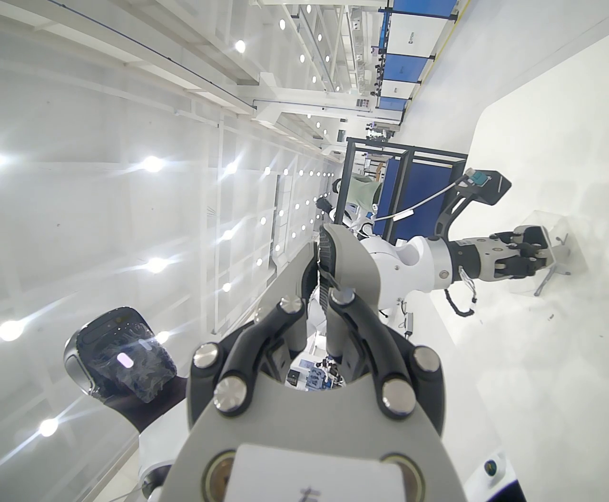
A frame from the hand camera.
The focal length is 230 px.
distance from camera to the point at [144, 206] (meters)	3.097
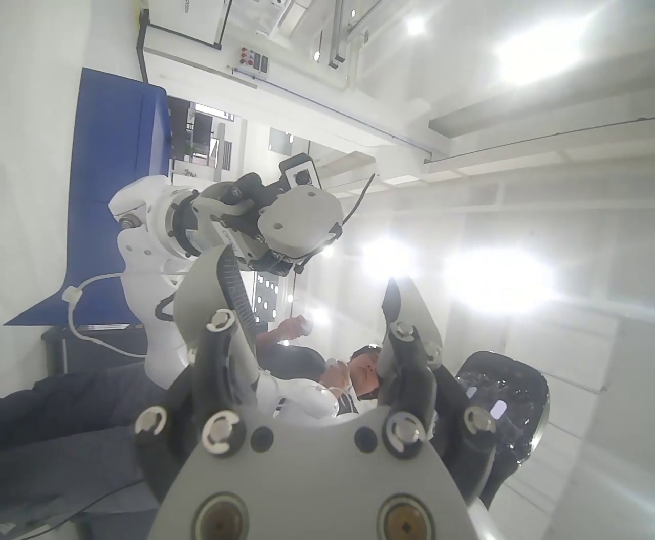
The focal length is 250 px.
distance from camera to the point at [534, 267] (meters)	3.658
